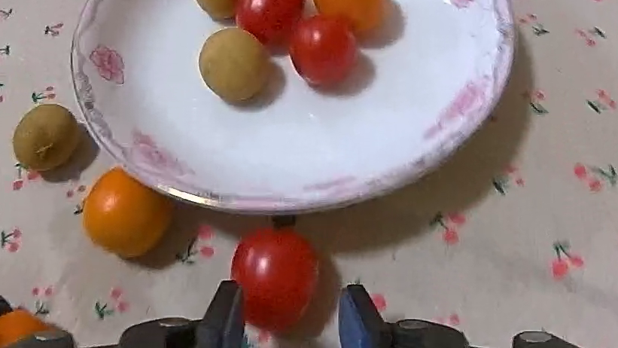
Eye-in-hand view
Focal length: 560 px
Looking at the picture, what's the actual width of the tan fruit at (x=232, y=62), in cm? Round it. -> 3 cm
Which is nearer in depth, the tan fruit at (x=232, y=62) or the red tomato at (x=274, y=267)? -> the red tomato
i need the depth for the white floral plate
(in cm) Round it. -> 23 cm
